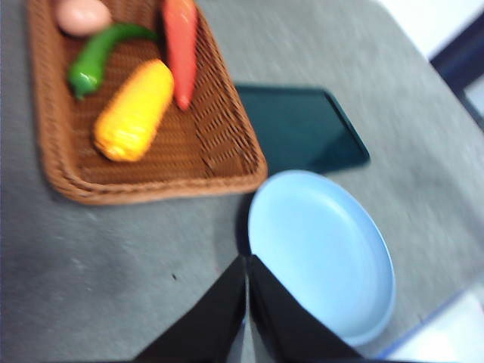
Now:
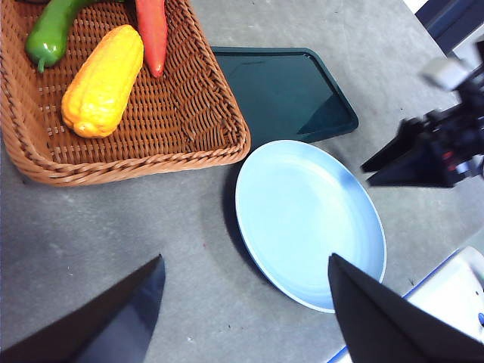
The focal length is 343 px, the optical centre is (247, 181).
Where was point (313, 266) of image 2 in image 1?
[322, 298]
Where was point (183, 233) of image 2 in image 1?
[197, 256]
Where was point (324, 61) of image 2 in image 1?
[338, 100]
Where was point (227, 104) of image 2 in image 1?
[246, 136]
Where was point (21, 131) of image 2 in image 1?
[60, 152]
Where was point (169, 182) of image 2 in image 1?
[187, 207]
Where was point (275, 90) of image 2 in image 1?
[291, 125]
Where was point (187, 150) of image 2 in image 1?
[205, 177]
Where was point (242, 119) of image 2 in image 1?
[259, 149]
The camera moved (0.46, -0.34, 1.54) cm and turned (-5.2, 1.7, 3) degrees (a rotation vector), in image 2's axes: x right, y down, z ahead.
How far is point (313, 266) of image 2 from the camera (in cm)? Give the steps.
Same point in image 1: (322, 298)
Lens distortion: small
Corrected for the turn = (322, 298) rotated by (5.2, -1.7, -3) degrees = (315, 260)
Disparity in y = 260 − 266 = -6 px, too small to triangulate
Depth by eye ≈ 37.4 cm
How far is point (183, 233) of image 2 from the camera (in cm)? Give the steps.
Same point in image 1: (197, 256)
Lens distortion: small
Corrected for the turn = (197, 256) rotated by (5.2, -1.7, -3) degrees = (191, 227)
Disparity in x = 191 − 183 = 8 px, too small to triangulate
Depth by eye ≈ 32.4 cm
